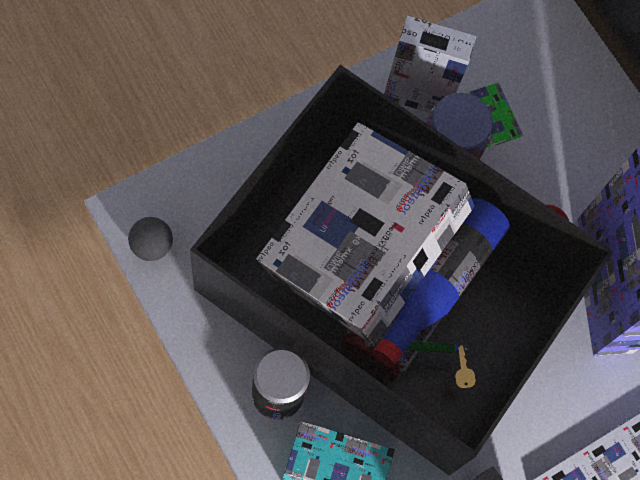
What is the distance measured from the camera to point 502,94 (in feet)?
5.408

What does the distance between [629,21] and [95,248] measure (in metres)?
1.243

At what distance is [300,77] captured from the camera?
102.34 inches

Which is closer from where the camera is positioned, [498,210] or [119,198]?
[498,210]

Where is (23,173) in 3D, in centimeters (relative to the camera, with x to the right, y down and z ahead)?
(-62.1, -13.9, 248.5)

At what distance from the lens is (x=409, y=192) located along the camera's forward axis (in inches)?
54.10

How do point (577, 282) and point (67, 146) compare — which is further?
point (67, 146)

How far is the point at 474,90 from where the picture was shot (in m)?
1.647

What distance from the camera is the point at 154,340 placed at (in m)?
2.393

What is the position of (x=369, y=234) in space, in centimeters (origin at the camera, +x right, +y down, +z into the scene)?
(5.7, -0.6, 136.8)

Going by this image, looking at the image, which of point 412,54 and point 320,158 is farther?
point 320,158

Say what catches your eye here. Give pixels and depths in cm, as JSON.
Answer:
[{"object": "can", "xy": [280, 383], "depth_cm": 137.6}, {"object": "key", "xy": [464, 372], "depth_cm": 146.0}]

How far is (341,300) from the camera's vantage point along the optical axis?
1.347m

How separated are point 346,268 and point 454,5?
57.61 inches

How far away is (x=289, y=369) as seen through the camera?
138.2 centimetres

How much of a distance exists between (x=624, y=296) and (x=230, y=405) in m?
0.500

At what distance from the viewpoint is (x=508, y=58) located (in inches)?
65.65

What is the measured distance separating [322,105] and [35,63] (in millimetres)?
1257
